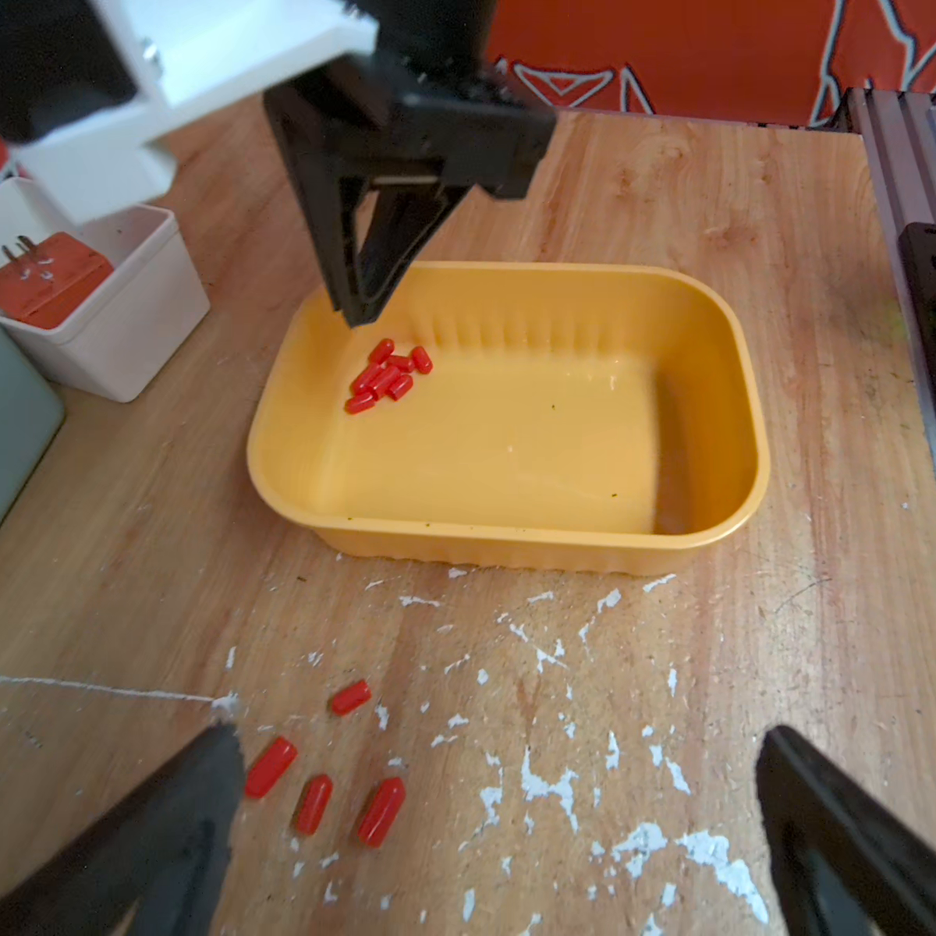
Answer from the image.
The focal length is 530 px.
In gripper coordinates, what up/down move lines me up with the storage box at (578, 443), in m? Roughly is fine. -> down by 0.05 m
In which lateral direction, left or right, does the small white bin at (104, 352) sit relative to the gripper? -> left
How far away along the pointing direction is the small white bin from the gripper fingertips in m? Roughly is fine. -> approximately 0.25 m
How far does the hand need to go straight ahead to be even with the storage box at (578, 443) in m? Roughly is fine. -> approximately 0.22 m
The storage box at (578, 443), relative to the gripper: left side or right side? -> right
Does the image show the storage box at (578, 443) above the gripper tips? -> yes
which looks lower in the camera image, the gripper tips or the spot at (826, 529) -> the gripper tips
